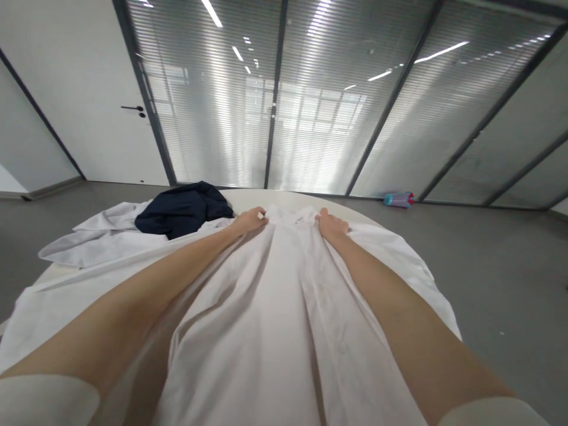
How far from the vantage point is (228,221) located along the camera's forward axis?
0.52m

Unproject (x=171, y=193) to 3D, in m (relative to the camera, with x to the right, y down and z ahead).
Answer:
(-0.345, -0.078, 0.579)

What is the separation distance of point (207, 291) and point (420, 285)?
15.54 inches

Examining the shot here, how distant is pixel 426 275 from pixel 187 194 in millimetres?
683

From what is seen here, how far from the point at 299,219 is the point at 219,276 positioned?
308 mm

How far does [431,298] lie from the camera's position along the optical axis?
33.9cm

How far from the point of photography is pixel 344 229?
0.50 metres

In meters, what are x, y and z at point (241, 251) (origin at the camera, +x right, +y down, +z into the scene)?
(-0.086, 0.104, 0.378)

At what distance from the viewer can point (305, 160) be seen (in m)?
6.08

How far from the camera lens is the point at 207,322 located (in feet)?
0.83

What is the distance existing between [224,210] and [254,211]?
0.11m

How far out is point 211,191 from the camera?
2.114 ft

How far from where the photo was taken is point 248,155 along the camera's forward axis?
5277mm

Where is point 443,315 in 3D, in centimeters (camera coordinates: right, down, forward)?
(27.1, 23.0, 31.4)

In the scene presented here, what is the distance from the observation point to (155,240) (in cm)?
42.2

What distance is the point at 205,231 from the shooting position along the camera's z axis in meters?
0.47

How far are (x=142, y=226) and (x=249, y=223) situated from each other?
0.26 meters
